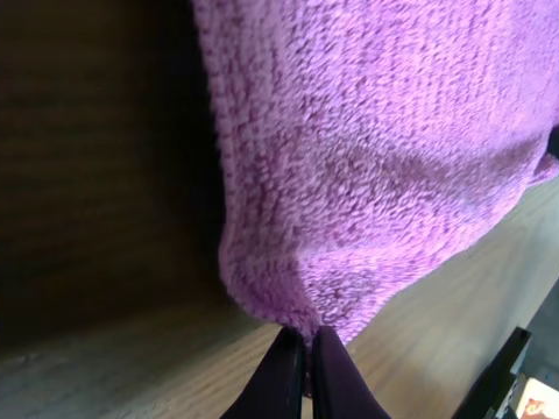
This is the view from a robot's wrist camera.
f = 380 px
1. Roughly how far is point 273,45 from point 509,386 in the actual scene?
They're about 51.1 cm apart.
2. Roughly how far is point 125,169 from point 551,75 in the actual scene?
They're about 23.9 cm apart.
3. Roughly how far is point 434,137 from point 483,100 in the actual scene?
They're about 4.1 cm apart.
4. Tell me the distance from the viewpoint to point 434,137.
About 12.9 cm from the camera.
